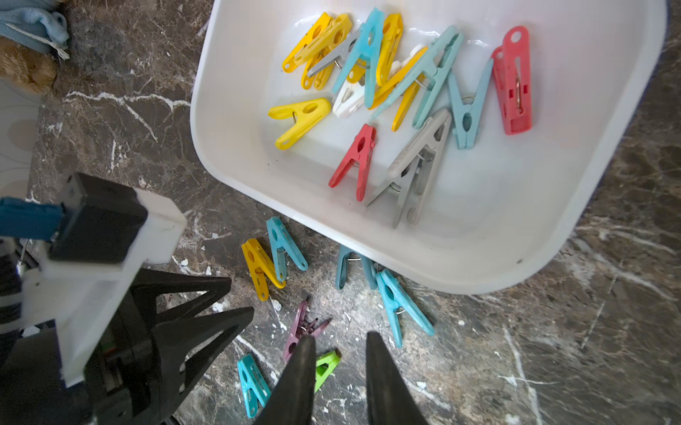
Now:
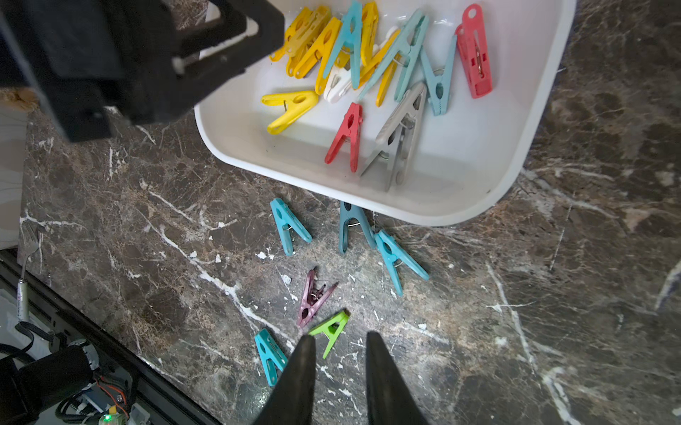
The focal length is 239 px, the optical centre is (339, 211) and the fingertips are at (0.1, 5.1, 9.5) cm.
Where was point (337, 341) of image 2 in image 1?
[325, 383]
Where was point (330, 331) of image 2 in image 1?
[318, 372]
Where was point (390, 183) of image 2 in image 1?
[399, 220]
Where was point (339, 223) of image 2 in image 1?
[339, 254]
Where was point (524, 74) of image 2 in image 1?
[576, 117]
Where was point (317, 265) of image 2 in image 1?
[310, 295]
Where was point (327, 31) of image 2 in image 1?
[344, 40]
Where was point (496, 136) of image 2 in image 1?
[531, 184]
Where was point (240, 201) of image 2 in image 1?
[236, 214]
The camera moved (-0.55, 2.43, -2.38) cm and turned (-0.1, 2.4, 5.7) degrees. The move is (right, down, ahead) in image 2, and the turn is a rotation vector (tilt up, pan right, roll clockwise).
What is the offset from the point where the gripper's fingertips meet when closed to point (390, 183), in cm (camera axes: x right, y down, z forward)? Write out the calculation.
In image 1: (399, 220)
Lens distortion: small, but non-square pixels can throw off triangulation
Depth ≈ 21.3 cm
Right of the camera ≈ 4.6 cm
Down from the camera ≈ -2.3 cm
Offset = (right, down, depth) - fingertips = (4.6, -2.3, 21.3) - (0.1, 5.1, 9.5) = (4.5, -7.4, 11.8) cm
If I closed now, would that point be between the fingertips? no
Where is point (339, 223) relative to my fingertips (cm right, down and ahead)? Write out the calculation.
In image 1: (339, 254)
Lens distortion: small
Without the rotation = (339, 254) rotated by (0.1, -2.4, -5.7) degrees = (333, 254)
Shift in y = 254 - 223 = 31 px
Pixels from centre = 254 - 211 = 43 px
Depth = (focal length · move down - pixels from centre · move ahead) / shift = (239 · 2.43 - 43 · (-2.38)) / 31 = (580.77 - (-102.34)) / 31 = 683.11 / 31 = 22.0 cm
Right of the camera = (x - centre x) · depth / focal length = (339 - 339) · 22.0 / 239 = 0.0 cm
Down from the camera = (y - centre y) · depth / focal length = (223 - 211) · 22.0 / 239 = 1.1 cm
Offset = (right, down, depth) - fingertips = (0.0, 1.1, 22.0) - (0.1, 5.1, 9.5) = (-0.1, -4.0, 12.5) cm
If I closed now, would that point be between the fingertips? no
